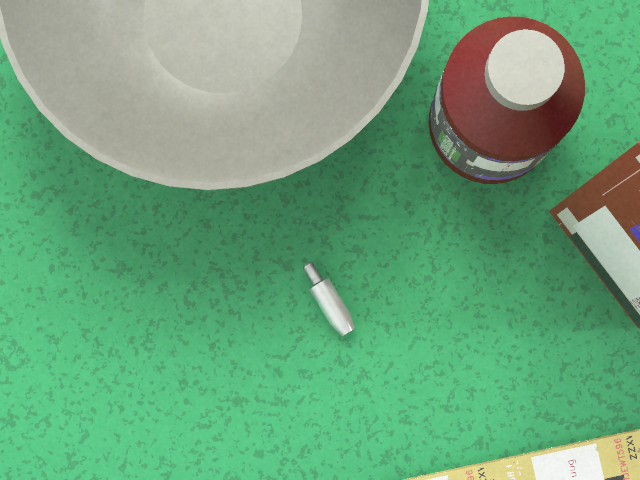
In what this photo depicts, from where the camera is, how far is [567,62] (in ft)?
2.064

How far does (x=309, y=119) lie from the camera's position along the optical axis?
0.704 m

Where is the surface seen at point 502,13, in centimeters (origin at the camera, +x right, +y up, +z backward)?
(8.7, 10.8, -73.3)

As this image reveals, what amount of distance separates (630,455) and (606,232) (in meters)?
0.118

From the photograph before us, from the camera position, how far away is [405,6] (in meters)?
0.680

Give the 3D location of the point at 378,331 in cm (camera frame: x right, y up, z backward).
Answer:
(2.7, -4.3, -71.8)

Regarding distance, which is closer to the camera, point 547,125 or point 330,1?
point 547,125

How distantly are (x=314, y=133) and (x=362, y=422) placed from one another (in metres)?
0.137

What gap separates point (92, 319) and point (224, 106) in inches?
4.64

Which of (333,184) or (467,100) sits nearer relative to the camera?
(467,100)

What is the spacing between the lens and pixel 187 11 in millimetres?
729

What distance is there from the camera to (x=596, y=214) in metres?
0.641

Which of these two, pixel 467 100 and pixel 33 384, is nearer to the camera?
pixel 467 100

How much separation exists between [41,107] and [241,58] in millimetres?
117

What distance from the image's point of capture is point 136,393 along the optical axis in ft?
2.349

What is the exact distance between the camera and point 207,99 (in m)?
0.724

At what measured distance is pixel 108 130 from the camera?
0.689 metres
